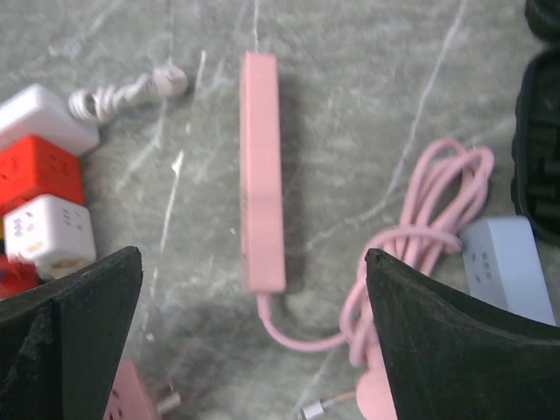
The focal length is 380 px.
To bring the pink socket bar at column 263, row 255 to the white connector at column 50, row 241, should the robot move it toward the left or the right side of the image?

left

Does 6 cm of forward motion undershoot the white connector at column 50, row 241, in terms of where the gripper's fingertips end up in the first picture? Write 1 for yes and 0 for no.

1

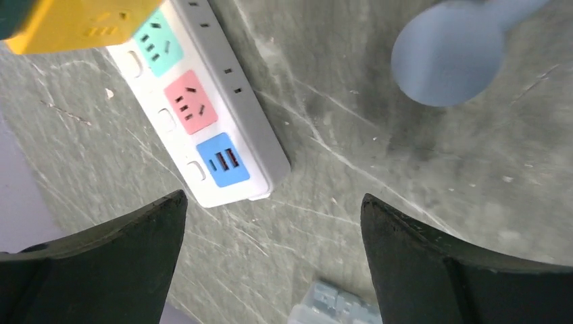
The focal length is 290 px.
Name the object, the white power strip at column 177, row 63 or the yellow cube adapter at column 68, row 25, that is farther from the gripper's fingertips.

the yellow cube adapter

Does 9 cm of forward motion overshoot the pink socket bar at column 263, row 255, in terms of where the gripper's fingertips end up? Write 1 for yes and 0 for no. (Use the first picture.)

1

